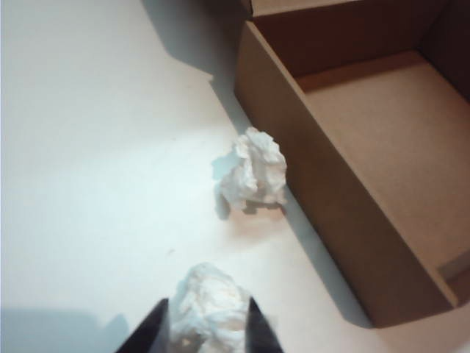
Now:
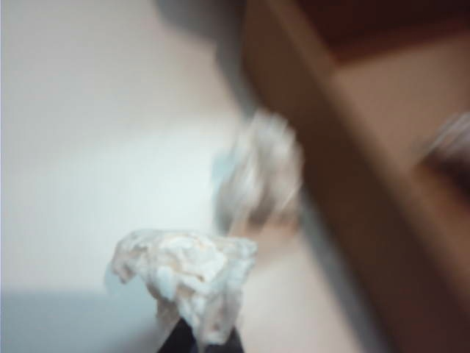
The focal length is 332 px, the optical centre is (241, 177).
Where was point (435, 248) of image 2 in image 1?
[383, 221]
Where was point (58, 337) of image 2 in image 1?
[93, 299]
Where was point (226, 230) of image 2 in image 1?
[226, 216]
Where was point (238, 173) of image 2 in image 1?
[238, 169]
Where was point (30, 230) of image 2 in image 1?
[66, 215]
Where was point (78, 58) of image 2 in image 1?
[98, 72]
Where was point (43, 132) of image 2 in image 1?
[72, 135]
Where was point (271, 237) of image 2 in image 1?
[262, 222]
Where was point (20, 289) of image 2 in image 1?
[60, 261]
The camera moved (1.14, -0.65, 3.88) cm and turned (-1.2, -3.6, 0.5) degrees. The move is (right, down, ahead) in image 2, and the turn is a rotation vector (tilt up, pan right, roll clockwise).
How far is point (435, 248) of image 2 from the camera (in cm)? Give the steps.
Match in image 1: (383, 221)
Lens distortion: small
Corrected for the turn = (383, 221) rotated by (1.2, 3.6, -0.5) degrees = (408, 214)
Parallax in y = 214 - 248 = -34 px
Pixels from centre = 214 - 177 = 37 px
Depth = (focal length · move down - pixels from centre · move ahead) / parallax = (332 · (-0.65) - 37 · 3.88) / (-34) = (-215.8 - 143.56) / (-34) = -359.36 / (-34) = 10.6 cm
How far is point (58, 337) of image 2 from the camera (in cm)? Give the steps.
Match in image 1: (93, 299)
Lens distortion: small
Corrected for the turn = (93, 299) rotated by (1.2, 3.6, -0.5) degrees = (119, 289)
Parallax in x = 119 - 58 = 61 px
Pixels from centre = 119 - 241 = -122 px
Depth = (focal length · move right - pixels from centre · move ahead) / parallax = (332 · 1.14 - (-122) · 3.88) / 61 = (378.48 - (-473.36)) / 61 = 851.84 / 61 = 14.0 cm
